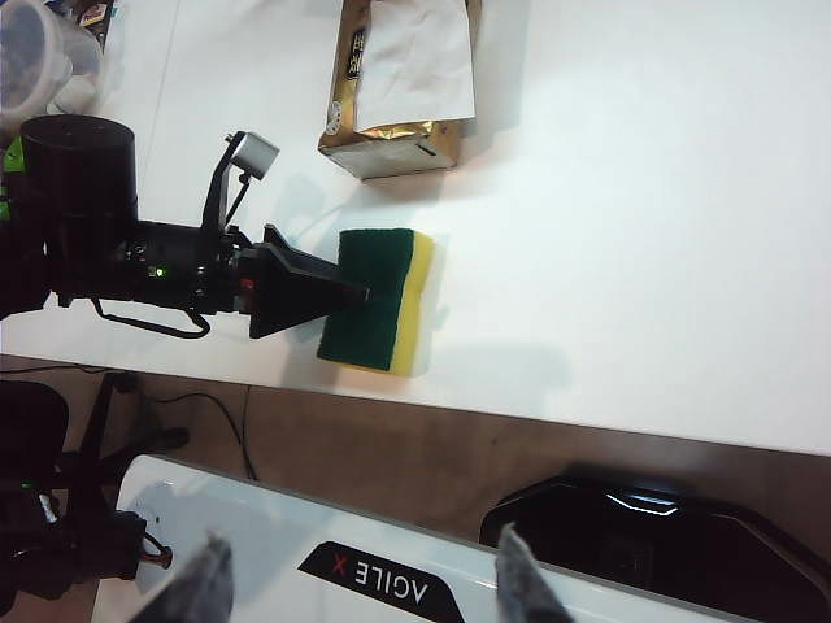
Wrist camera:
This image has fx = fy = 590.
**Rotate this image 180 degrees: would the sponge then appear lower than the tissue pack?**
no

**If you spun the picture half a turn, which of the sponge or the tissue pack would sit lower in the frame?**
the tissue pack

